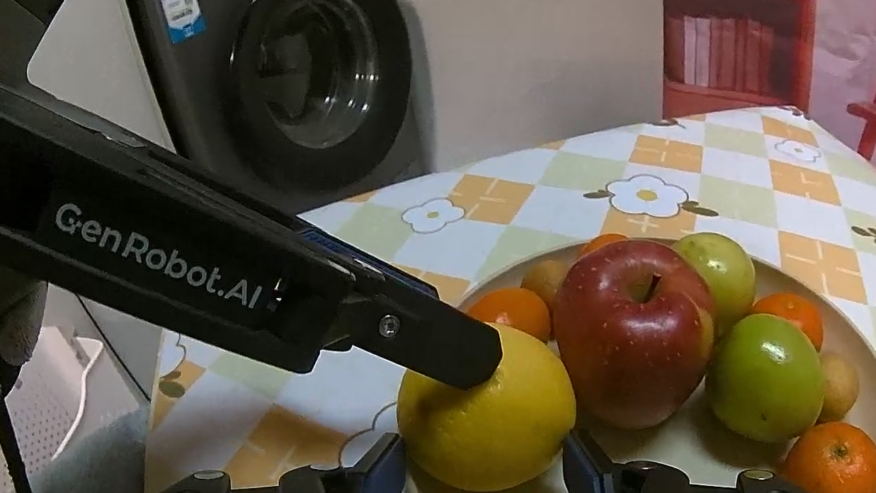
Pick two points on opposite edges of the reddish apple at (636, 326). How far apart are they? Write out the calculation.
Actual size: about 6.6 cm
Opposite edges: (605, 245), (670, 414)
Apparent size = sqrt((670 - 605)^2 + (414 - 245)^2) = 181 px
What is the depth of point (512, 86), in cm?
116.5
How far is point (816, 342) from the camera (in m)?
0.191
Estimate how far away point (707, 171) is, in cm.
35.5
